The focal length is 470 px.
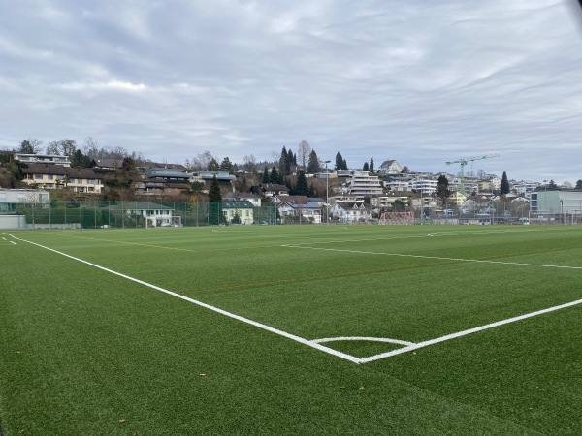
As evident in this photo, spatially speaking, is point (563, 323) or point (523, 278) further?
point (523, 278)

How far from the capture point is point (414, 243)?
21375 mm

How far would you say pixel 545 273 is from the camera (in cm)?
1098

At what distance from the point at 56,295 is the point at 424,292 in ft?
22.5

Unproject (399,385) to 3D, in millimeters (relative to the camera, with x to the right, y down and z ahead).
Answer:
(937, 1449, 4047)

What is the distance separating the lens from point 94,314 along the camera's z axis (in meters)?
7.09

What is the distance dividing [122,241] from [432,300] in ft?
72.7

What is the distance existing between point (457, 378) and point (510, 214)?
67.8m

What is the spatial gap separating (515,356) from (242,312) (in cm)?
381

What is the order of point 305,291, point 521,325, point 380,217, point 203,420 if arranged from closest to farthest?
point 203,420
point 521,325
point 305,291
point 380,217

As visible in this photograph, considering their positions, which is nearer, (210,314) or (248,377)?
(248,377)

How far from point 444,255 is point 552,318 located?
941 cm

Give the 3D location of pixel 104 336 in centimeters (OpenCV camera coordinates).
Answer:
(-232, 147, 580)

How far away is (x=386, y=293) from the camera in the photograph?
8594 millimetres

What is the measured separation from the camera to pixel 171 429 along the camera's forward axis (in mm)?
3301

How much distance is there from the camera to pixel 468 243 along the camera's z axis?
835 inches

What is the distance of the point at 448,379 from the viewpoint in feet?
13.6

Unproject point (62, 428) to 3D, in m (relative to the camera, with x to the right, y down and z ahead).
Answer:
(-1.63, 1.50, 3.32)

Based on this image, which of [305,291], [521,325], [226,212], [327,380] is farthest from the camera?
[226,212]

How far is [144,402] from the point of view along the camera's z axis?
376cm

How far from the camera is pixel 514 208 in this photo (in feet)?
215

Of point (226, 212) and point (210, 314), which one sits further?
point (226, 212)

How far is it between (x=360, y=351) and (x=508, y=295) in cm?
449
